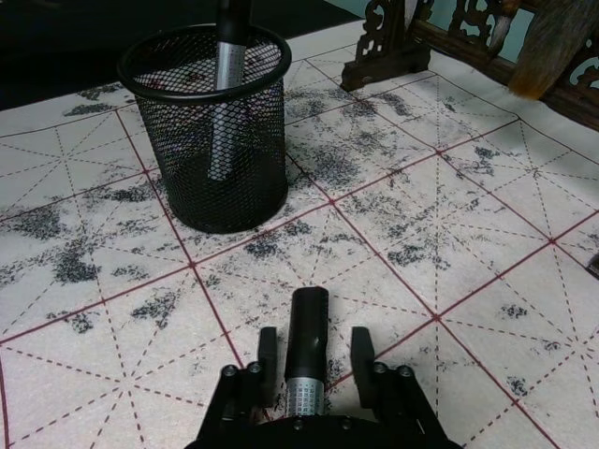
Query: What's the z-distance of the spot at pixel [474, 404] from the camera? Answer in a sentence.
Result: The z-distance from the camera to the spot at pixel [474, 404] is 170 millimeters.
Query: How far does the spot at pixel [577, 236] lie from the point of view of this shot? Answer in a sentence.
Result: The scene depth at the spot at pixel [577, 236] is 237 millimeters.
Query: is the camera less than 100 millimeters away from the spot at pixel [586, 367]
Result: No.
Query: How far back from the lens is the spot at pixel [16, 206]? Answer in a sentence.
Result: Judging by eye, the spot at pixel [16, 206] is 254 millimeters from the camera.
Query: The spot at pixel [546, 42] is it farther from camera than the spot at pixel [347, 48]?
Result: No.
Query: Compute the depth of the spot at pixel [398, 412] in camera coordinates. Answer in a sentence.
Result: From where the picture was taken, the spot at pixel [398, 412] is about 119 millimeters away.
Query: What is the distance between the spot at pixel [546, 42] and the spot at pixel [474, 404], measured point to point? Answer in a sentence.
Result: Measured in 3D, the distance from the spot at pixel [546, 42] to the spot at pixel [474, 404] is 203 millimeters.
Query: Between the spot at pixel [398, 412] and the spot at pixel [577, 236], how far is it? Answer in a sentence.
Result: A string stretched from the spot at pixel [577, 236] to the spot at pixel [398, 412] would measure 197 millimeters.
